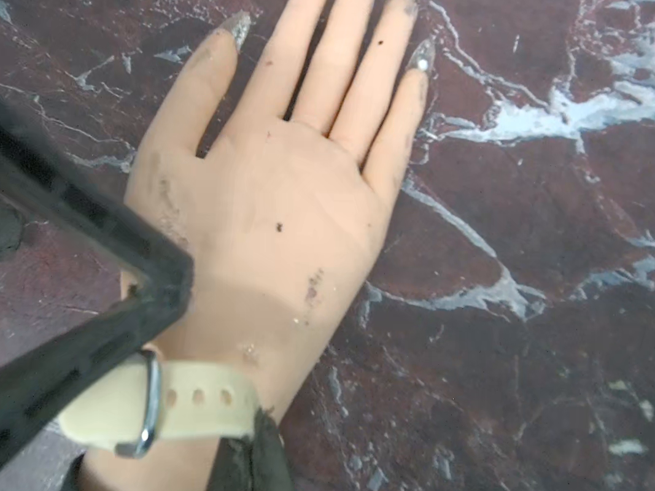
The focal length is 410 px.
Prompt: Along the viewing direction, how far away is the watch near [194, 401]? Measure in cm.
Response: 9 cm

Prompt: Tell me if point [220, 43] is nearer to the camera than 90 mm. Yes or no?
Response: No

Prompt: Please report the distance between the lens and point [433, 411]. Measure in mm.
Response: 163 mm

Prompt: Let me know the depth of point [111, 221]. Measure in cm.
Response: 7 cm

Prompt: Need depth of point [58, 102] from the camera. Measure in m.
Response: 0.17 m

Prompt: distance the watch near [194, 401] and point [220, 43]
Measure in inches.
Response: 4 in

